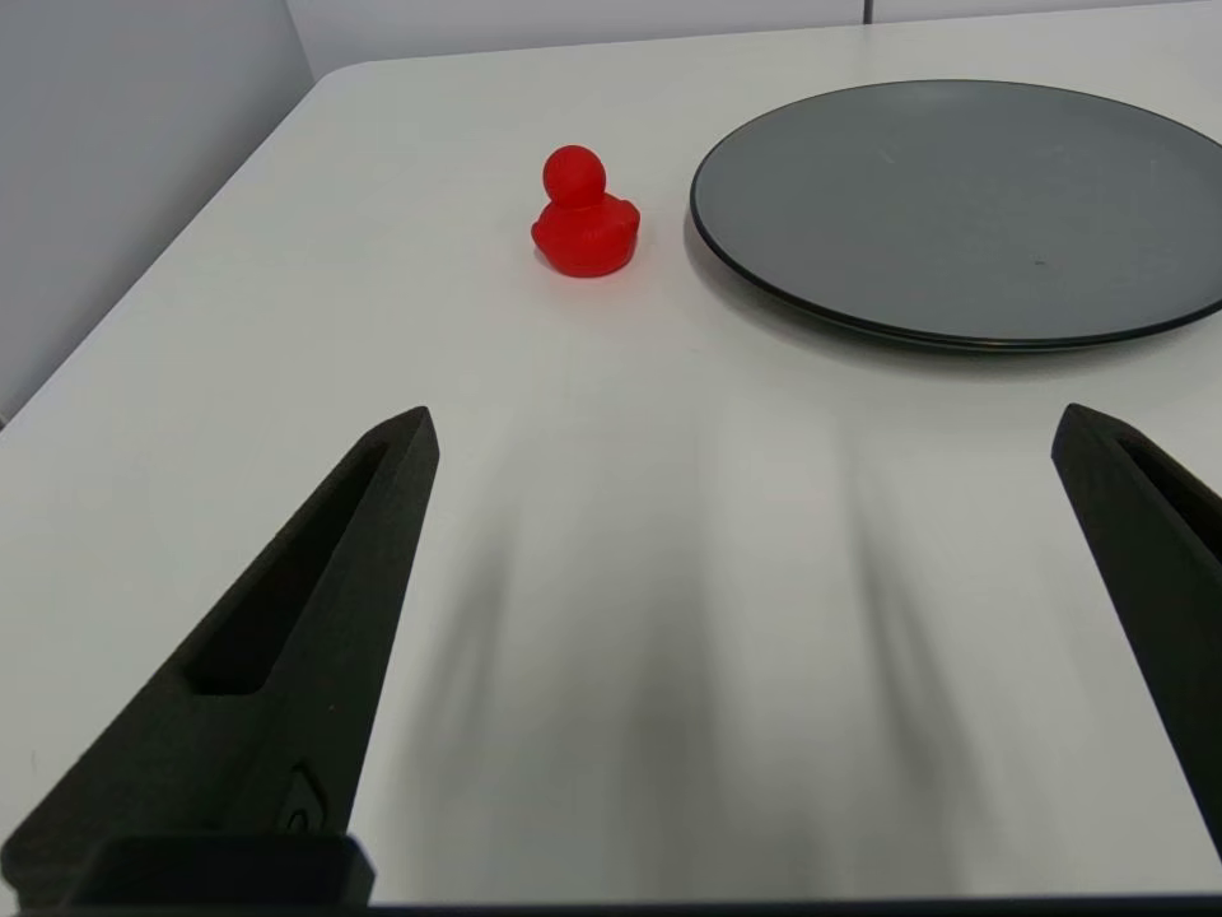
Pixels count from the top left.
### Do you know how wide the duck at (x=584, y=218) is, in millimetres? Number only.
39

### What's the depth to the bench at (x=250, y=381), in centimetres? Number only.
30.8

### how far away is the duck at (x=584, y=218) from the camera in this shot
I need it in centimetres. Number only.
33.4

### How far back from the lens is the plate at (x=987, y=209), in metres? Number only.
0.348

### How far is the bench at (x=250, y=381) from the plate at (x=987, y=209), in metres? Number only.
0.305

